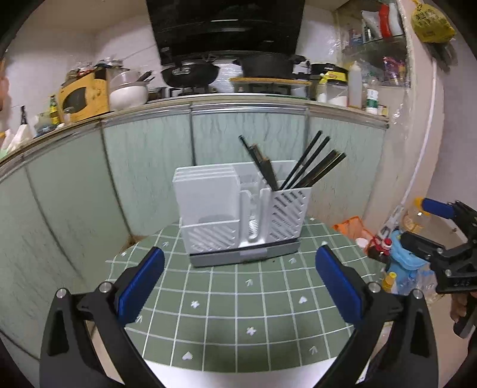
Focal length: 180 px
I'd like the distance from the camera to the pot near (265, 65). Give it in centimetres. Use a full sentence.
The range from the camera to the pot near (265, 65) is 71.2 cm.
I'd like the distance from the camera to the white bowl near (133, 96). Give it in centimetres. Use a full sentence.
The range from the camera to the white bowl near (133, 96) is 59.0 cm.
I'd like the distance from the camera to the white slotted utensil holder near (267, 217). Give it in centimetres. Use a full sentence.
The range from the camera to the white slotted utensil holder near (267, 217) is 32.8 cm.
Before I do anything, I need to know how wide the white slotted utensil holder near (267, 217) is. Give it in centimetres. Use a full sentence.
The white slotted utensil holder near (267, 217) is roughly 16.5 cm across.
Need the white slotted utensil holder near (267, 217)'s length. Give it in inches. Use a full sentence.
In the real world, the longest dimension of the white slotted utensil holder near (267, 217) is about 9.3 in.
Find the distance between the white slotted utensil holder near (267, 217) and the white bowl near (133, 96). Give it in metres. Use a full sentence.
The estimated distance from the white bowl near (133, 96) to the white slotted utensil holder near (267, 217) is 0.727 m.
